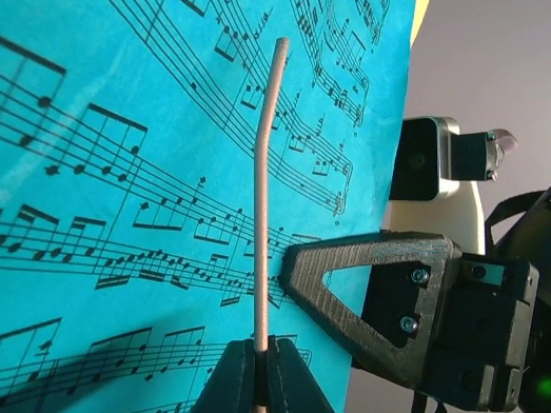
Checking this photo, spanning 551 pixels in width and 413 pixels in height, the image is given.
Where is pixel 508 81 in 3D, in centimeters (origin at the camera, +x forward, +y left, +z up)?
(70.9, -39.2, 21.0)

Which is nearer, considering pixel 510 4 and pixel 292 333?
pixel 292 333

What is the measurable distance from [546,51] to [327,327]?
2.417ft

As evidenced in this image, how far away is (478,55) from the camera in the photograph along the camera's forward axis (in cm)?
72.7

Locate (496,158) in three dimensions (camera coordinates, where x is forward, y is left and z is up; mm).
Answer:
(215, -113, 24)

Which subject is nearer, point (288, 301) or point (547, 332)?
point (288, 301)

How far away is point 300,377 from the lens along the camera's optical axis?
7.1 centimetres

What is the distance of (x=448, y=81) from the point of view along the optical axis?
748mm

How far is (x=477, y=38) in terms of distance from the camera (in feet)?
2.383

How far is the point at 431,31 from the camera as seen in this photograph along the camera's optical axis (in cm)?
75.8

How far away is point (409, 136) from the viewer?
0.705 feet

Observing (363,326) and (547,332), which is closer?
(363,326)

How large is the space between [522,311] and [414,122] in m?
0.099

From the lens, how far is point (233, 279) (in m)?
0.130

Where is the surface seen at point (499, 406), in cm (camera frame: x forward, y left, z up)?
(16.6, -9.0, -8.0)

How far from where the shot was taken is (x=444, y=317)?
184 millimetres

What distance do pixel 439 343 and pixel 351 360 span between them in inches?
1.57

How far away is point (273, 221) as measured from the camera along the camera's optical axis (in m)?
0.145

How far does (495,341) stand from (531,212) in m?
0.111

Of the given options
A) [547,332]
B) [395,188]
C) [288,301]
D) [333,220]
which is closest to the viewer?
[288,301]

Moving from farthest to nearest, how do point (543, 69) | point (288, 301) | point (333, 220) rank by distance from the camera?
1. point (543, 69)
2. point (333, 220)
3. point (288, 301)

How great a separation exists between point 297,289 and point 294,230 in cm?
2.2

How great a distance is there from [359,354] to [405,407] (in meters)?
0.726
